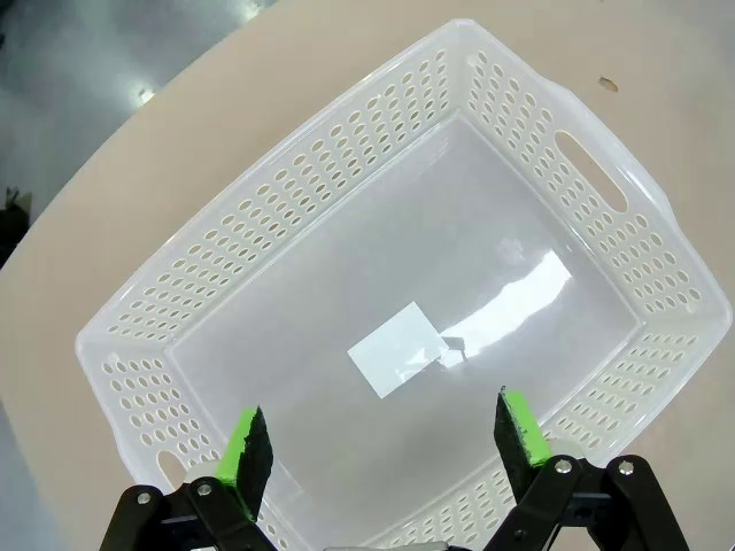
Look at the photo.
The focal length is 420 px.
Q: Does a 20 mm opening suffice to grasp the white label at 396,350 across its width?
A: no
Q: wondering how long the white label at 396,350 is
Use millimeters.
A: roughly 50 mm
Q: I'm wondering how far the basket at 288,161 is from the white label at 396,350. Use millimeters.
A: roughly 123 mm
